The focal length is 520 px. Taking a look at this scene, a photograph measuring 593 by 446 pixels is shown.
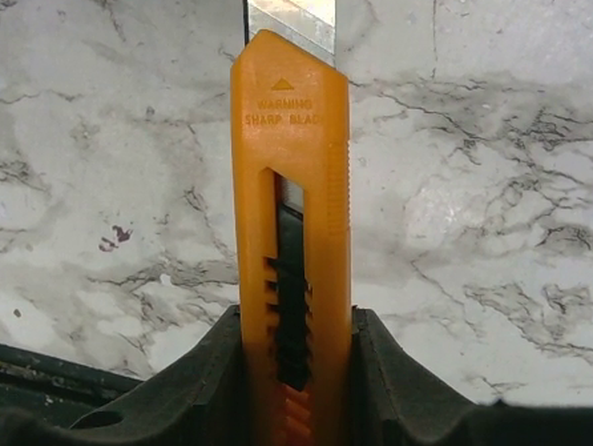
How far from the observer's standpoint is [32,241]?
29.0 centimetres

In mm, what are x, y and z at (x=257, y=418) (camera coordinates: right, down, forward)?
(-8, 42, 110)

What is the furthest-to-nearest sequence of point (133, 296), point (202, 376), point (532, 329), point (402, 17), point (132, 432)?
point (133, 296) > point (532, 329) > point (402, 17) > point (202, 376) > point (132, 432)

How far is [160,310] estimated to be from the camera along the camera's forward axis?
297mm

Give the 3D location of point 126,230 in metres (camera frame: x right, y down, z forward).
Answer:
(-0.089, 0.004, 0.281)

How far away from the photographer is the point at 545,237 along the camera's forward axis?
0.834ft

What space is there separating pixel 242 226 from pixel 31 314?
25.4cm

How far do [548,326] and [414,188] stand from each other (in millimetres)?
109

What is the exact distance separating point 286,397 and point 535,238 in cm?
19.3

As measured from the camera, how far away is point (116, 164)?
268 mm

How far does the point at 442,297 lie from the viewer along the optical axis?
0.273m

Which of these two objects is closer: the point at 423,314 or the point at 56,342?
the point at 423,314

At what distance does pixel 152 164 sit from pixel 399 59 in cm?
12.9

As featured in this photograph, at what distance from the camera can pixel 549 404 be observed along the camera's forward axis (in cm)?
28.9

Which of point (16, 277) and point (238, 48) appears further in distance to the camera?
point (16, 277)

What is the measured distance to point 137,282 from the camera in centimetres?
29.2

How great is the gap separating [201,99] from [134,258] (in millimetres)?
95

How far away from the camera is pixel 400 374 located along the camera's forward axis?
3.52 inches

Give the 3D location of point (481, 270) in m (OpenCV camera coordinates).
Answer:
(0.097, 0.025, 0.265)

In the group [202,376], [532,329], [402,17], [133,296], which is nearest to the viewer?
[202,376]

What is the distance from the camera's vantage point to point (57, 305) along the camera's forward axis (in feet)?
0.995

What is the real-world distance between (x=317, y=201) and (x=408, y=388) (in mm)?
38

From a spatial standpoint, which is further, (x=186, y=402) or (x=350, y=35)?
(x=350, y=35)
